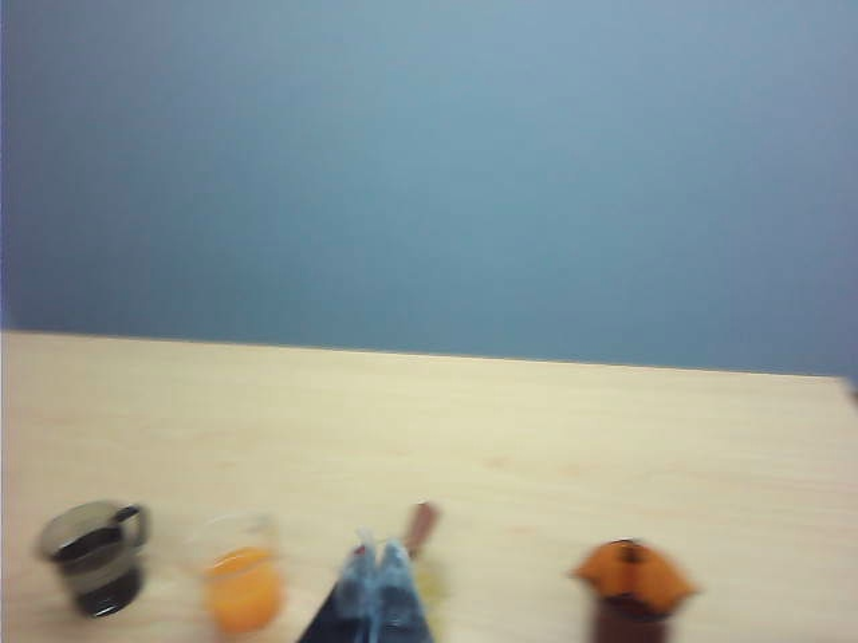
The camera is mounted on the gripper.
the cup at (90, 543) less than 20 centimeters from the end effector fingertips
(yes/no) no
